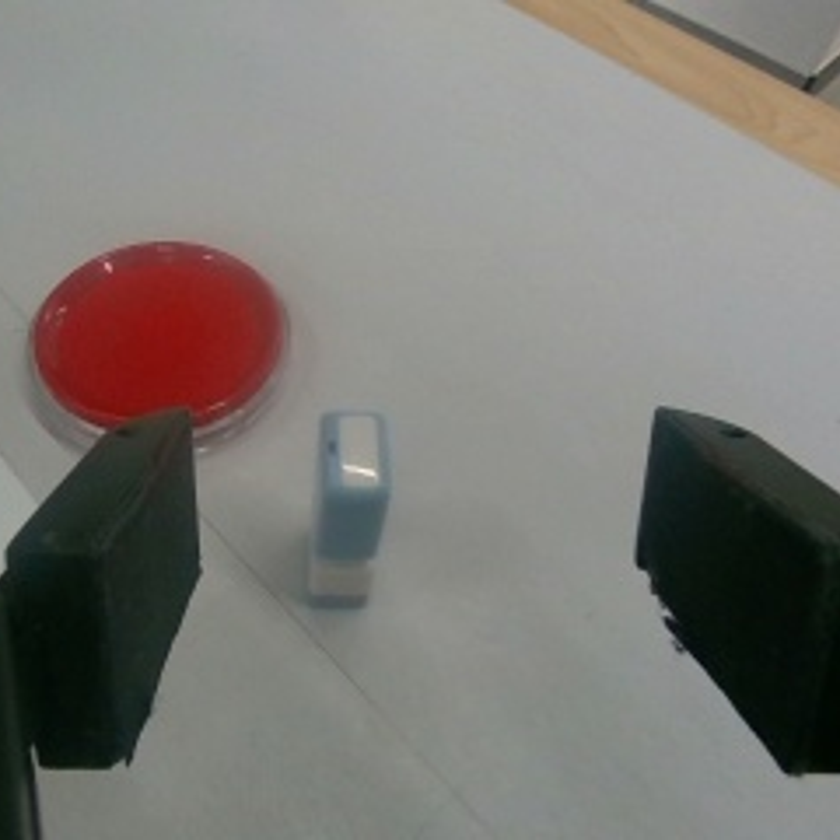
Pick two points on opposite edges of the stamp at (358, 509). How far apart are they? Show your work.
Actual span ≈ 1.5 cm
Opposite edges: (316, 506), (386, 512)
Span in the image = √((386 - 316)² + (512 - 506)²) = 70 px
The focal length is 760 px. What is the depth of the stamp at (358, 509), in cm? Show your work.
Distance from the camera = focal length × actual span / span in the image = 760 × 1.5 / 70 = 16.3 cm
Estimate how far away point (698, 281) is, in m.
0.285
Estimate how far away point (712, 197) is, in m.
0.314
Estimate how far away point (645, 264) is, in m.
0.289
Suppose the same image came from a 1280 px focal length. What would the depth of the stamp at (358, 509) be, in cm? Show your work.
Distance from the camera = focal length × actual span / span in the image = 1280 × 1.5 / 70 = 27.4 cm
